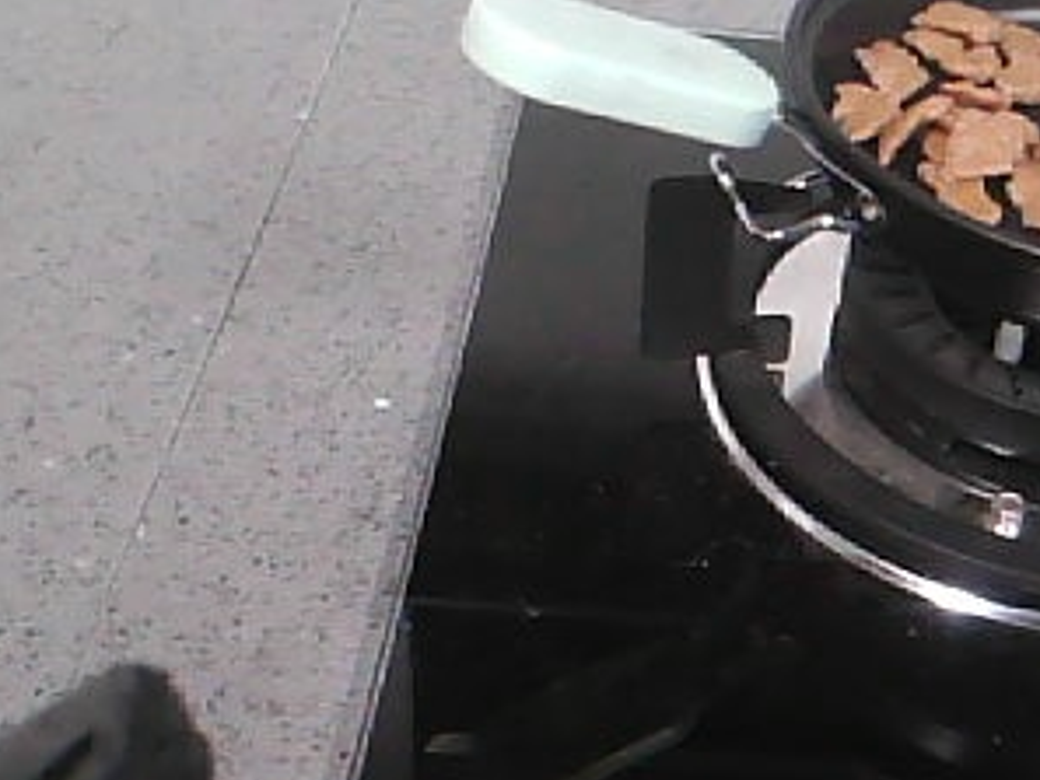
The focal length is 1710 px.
1. wondering how long the pale green handle at [569, 54] is
Answer in a sentence.
I make the pale green handle at [569, 54] about 62 mm.
